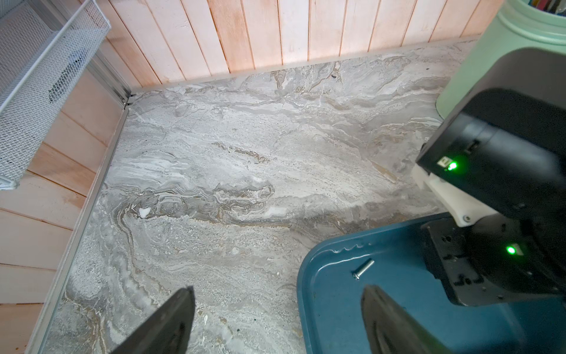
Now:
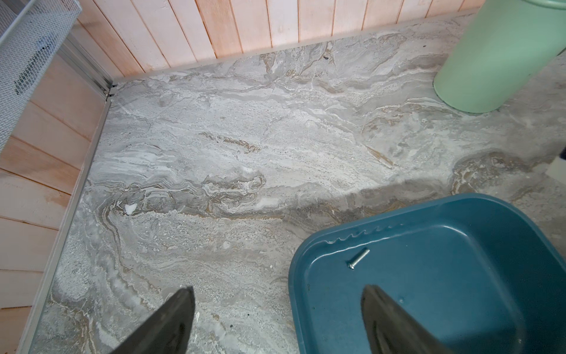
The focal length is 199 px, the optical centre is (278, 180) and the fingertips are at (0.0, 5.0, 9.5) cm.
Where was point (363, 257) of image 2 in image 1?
[368, 267]
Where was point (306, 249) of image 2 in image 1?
[312, 258]
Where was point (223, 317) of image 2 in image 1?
[231, 321]
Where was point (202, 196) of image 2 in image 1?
[213, 203]
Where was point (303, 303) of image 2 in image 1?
[308, 310]
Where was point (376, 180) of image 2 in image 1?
[380, 193]
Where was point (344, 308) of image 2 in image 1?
[348, 316]
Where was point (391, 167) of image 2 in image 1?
[395, 182]
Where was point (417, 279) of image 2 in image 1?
[420, 290]
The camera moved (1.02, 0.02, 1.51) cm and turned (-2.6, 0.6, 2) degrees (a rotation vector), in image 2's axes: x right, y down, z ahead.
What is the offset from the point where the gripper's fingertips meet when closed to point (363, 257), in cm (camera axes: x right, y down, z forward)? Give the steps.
In image 1: (368, 267)
Lens distortion: small
With the camera's turn undone = (368, 267) rotated by (2.6, -0.6, -2) degrees = (367, 253)
Disparity in x = 367 - 363 = 4 px, too small to triangulate
Estimated depth ≈ 24.9 cm
Right of the camera ≈ 10.7 cm
Down from the camera ≈ 8.9 cm
Offset = (right, down, depth) - fingertips = (10.7, 8.9, 24.9) - (0.0, 5.0, 9.5) = (10.7, 3.9, 15.4) cm
Would the fingertips close on that exact spot? no
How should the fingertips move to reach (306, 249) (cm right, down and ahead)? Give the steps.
In image 1: (312, 258)
Lens distortion: small
With the camera's turn undone = (312, 258) rotated by (2.6, -0.6, -2) degrees = (312, 246)
Disparity in x = 312 - 306 = 6 px, too small to triangulate
Estimated depth ≈ 21.0 cm
Right of the camera ≈ 3.0 cm
Down from the camera ≈ 6.8 cm
Offset = (right, down, depth) - fingertips = (3.0, 6.8, 21.0) - (0.0, 5.0, 9.5) = (3.0, 1.8, 11.5) cm
Would the fingertips close on that exact spot? no
